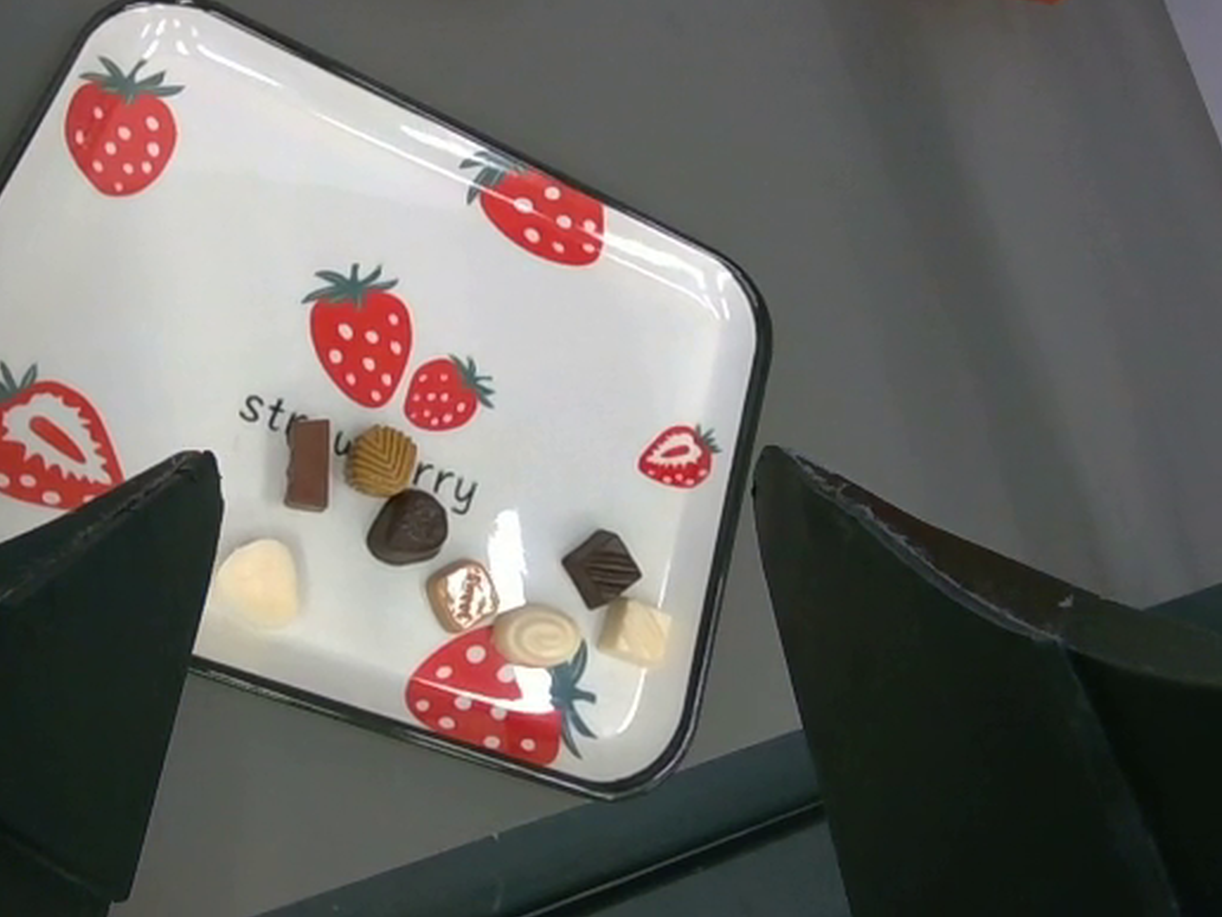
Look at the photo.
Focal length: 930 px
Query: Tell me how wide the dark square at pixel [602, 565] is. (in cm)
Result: About 2.8 centimeters across.
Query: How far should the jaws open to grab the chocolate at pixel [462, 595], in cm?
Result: I'd say 2.7 centimeters.
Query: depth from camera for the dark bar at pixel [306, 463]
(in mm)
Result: Somewhere near 375 millimeters.
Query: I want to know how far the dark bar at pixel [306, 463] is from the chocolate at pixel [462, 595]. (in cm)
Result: 8.6 centimeters
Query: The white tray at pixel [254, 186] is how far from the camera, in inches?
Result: Looks like 16.1 inches.
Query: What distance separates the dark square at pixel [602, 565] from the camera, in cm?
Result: About 40.6 centimeters from the camera.
